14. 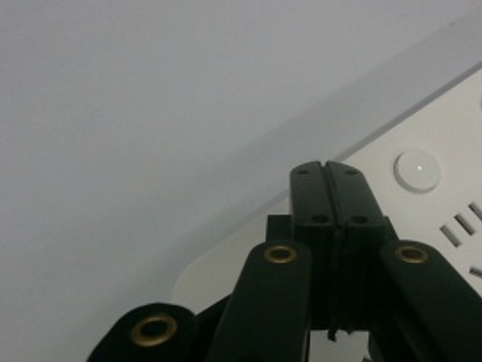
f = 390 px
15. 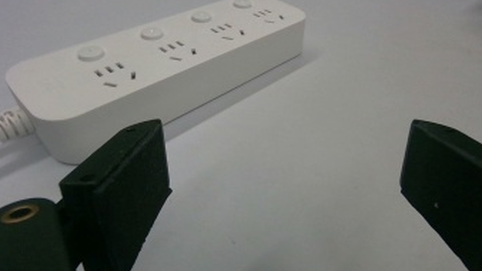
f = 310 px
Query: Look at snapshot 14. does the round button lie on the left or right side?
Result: right
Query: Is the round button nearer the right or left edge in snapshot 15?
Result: left
